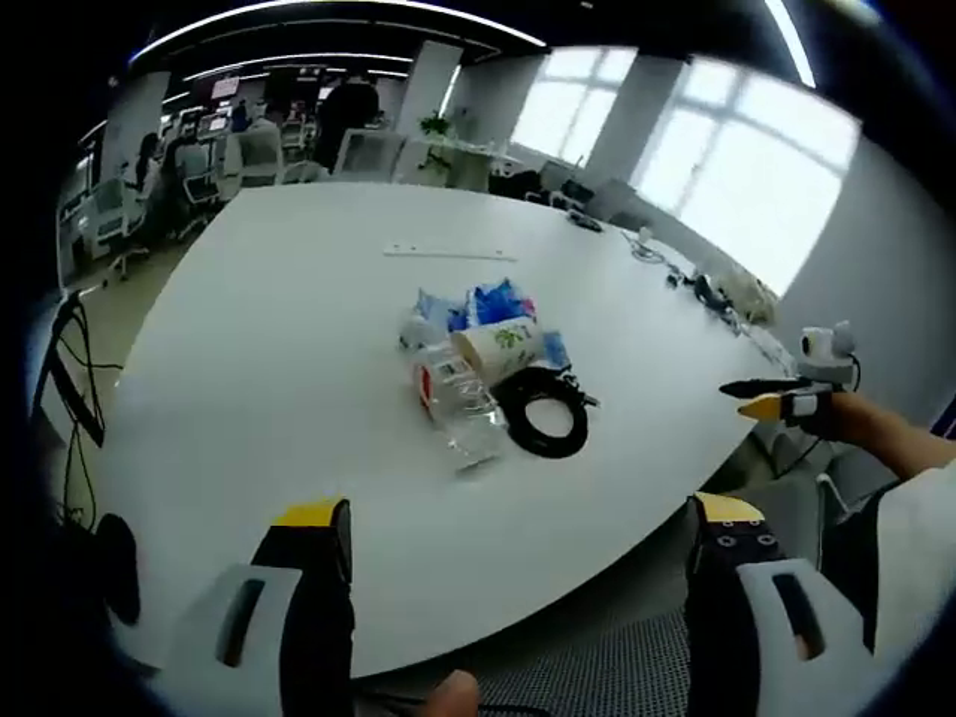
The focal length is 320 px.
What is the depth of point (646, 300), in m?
0.783
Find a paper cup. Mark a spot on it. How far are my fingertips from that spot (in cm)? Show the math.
Where the fingertips would meet: pixel (502, 490), depth ≈ 12.4 cm
Paper cup: pixel (499, 350), depth ≈ 31.0 cm
Ahead = object depth - fingertip depth = 31.0 - 12.4 = 18.6 cm
Right of the fingertips ≈ -0.6 cm
Down from the fingertips ≈ -6.8 cm
Distance = √(ahead² + right² + down²) = √(18.6² + (-0.6)² + (-6.8)²) = 19.8 cm
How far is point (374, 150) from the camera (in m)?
1.472
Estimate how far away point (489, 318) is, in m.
0.433
